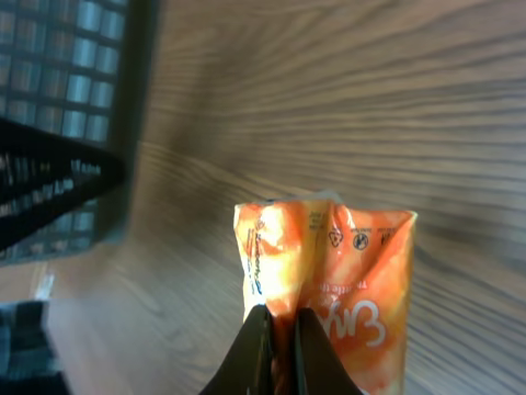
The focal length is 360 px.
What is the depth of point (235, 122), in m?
0.297
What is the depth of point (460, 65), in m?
0.170
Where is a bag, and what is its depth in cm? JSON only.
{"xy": [327, 252], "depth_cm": 9.7}
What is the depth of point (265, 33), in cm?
27.7
